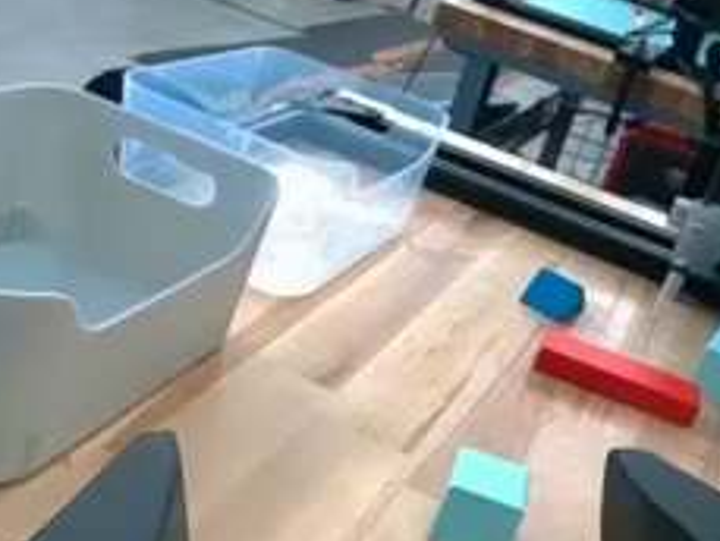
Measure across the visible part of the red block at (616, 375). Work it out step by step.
Physical span: about 8.5 cm
Edges: (543, 348), (696, 405)
Apparent span = sqrt((696 - 543)^2 + (405 - 348)^2) = 163 px
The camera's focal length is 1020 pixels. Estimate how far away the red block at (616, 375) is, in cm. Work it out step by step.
Distance from the camera = focal length * physical span / apparent span = 1020 * 8.5 / 163 = 53.2 cm
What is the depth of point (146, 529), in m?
0.078
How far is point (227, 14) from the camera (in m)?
4.448
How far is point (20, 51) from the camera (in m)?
3.453
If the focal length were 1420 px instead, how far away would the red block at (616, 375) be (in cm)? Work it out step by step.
Distance from the camera = focal length * physical span / apparent span = 1420 * 8.5 / 163 = 74.0 cm
